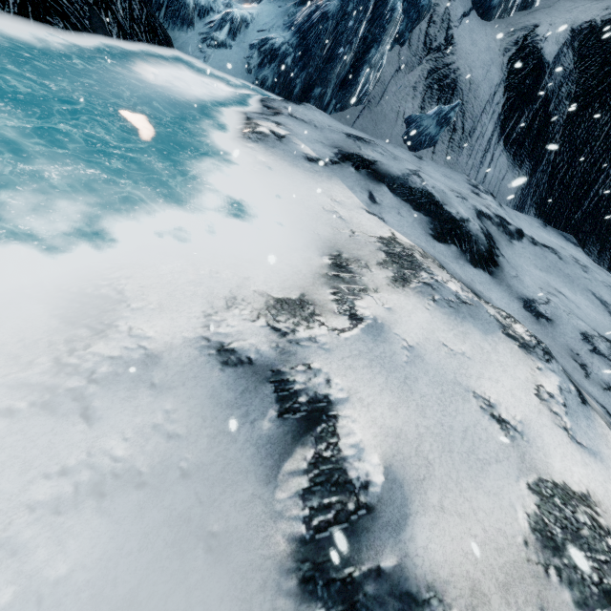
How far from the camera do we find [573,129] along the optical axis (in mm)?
13633

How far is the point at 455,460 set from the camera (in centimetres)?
254

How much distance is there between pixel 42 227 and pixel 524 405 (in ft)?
17.3

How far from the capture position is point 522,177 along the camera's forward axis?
1345 centimetres

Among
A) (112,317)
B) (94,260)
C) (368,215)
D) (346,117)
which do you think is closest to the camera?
(112,317)

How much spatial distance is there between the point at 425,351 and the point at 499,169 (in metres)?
13.7

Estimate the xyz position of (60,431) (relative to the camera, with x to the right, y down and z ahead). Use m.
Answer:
(-1.47, 0.76, 1.84)

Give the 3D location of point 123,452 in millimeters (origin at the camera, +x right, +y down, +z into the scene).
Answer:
(-1120, 902, 1881)

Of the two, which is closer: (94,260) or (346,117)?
(94,260)

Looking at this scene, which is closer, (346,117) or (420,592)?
(420,592)

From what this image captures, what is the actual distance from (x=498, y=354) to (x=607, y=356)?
3.91 m

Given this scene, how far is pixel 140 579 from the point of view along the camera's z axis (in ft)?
5.21

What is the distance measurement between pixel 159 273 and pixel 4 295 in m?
1.13

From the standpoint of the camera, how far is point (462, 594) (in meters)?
1.85

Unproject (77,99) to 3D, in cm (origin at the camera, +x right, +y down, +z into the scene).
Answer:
(-382, -345, 512)

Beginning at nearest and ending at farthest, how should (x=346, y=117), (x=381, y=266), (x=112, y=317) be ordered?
(x=112, y=317)
(x=381, y=266)
(x=346, y=117)

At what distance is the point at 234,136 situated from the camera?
625cm

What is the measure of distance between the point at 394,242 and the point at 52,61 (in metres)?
7.07

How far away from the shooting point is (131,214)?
11.8ft

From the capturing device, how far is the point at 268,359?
8.66 feet

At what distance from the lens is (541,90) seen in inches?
529

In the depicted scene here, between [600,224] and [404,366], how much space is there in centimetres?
1758
